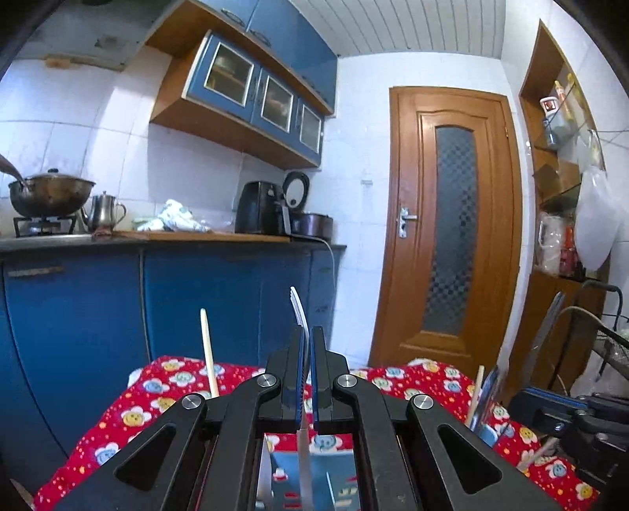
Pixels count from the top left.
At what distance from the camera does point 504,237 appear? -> around 1060 mm
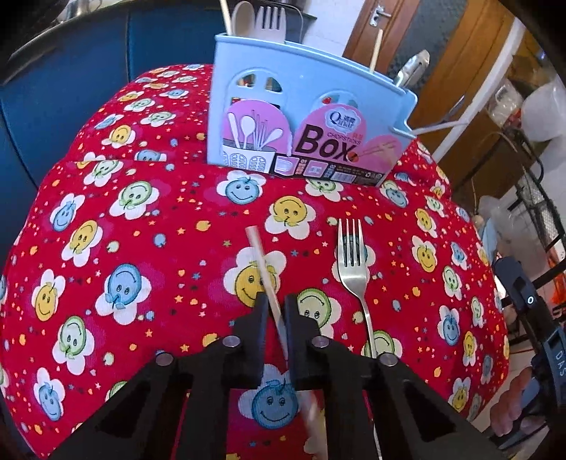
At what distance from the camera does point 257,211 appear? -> around 155 mm
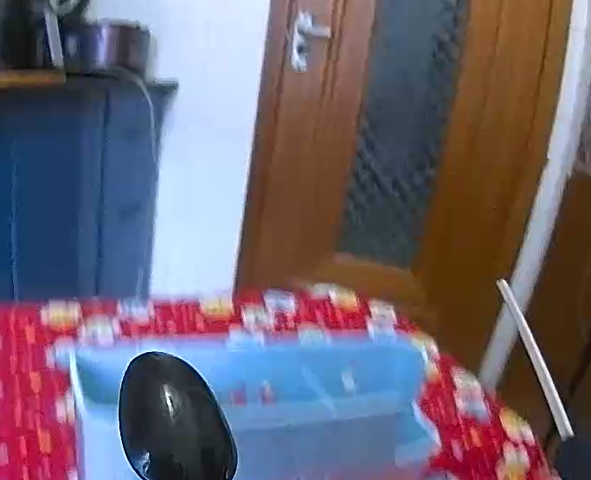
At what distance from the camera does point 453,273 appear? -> around 1622 mm
